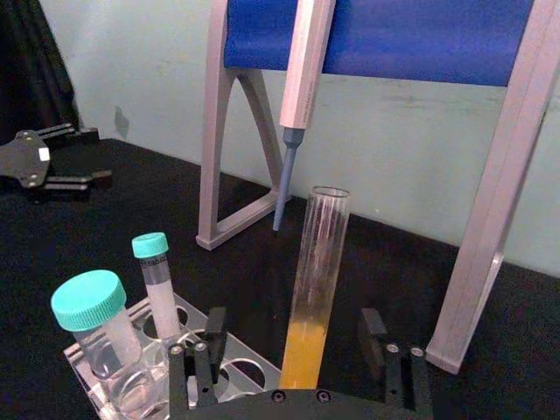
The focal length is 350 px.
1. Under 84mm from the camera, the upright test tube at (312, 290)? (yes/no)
no
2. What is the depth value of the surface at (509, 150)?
around 210mm
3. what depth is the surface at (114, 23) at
around 652mm
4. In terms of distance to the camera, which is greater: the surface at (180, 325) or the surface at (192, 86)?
the surface at (192, 86)
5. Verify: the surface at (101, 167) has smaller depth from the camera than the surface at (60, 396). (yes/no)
no
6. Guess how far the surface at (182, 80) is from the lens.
around 601mm
